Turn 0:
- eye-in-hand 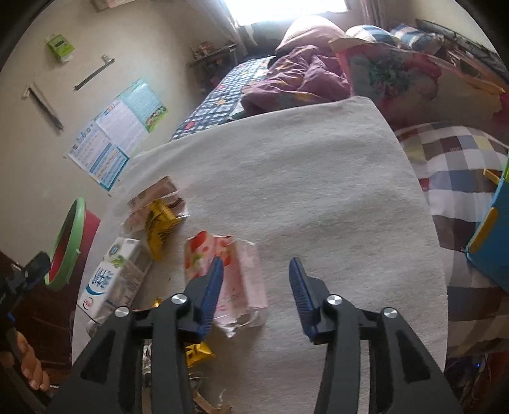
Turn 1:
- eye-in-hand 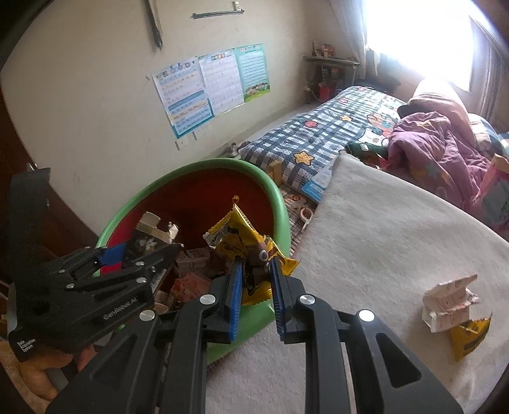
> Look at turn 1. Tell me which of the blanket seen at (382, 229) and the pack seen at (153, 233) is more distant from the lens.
Farther: the blanket
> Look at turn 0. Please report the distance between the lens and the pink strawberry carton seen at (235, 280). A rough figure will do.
The depth is 14 cm.
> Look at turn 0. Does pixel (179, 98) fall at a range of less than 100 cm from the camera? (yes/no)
No.
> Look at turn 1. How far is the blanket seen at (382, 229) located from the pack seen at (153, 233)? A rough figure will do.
Close to 26 cm.
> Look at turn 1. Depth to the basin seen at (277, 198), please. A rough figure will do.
About 19 cm.
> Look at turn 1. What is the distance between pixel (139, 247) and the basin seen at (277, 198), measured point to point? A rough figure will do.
About 15 cm apart.
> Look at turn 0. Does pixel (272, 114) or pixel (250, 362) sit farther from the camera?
Probably pixel (272, 114).
